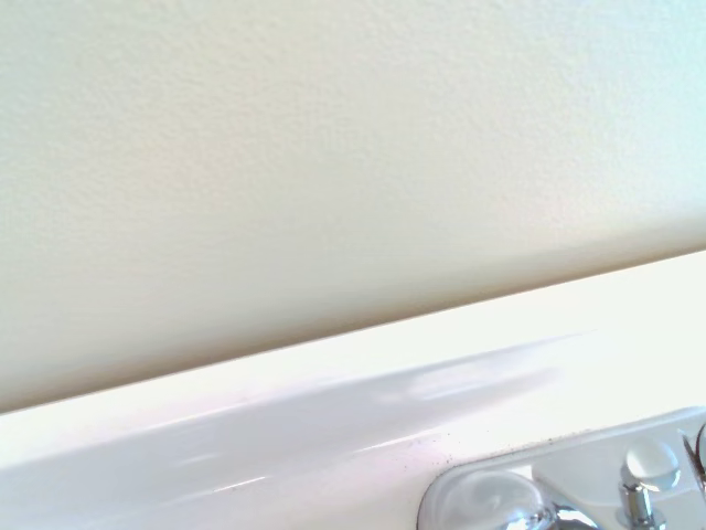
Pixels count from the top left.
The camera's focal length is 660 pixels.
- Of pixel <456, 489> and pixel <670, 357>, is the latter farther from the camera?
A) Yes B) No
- A
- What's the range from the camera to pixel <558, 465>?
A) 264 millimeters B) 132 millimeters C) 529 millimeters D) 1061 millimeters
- A
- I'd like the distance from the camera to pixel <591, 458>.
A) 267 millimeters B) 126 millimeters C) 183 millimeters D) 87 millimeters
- A
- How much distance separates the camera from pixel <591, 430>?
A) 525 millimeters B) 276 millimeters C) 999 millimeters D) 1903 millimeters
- B
